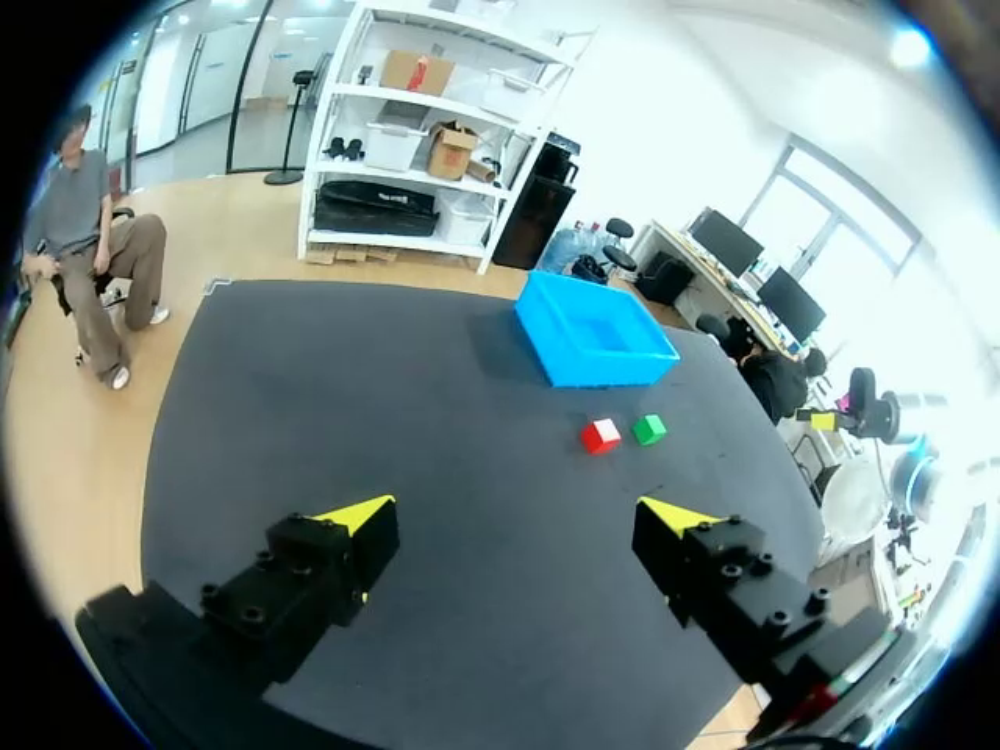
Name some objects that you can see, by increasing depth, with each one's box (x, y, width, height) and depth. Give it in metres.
1. red cube: [581, 419, 41, 36]; 0.357 m
2. green cube: [633, 414, 34, 31]; 0.405 m
3. blue plastic bin: [514, 272, 166, 116]; 0.529 m
4. white metal shelf: [306, 156, 205, 42]; 1.083 m
5. cardboard box: [428, 120, 50, 60]; 1.201 m
6. black bag: [314, 181, 124, 55]; 1.371 m
7. cardboard box: [305, 244, 31, 22]; 1.427 m
8. cardboard box: [336, 245, 31, 17]; 1.532 m
9. white metal shelf: [308, 228, 178, 31]; 1.715 m
10. black office chair: [570, 217, 68, 67]; 2.077 m
11. black computer monitor: [691, 209, 71, 68]; 2.138 m
12. water bottle: [536, 222, 47, 51]; 2.197 m
13. water bottle: [581, 222, 25, 40]; 2.280 m

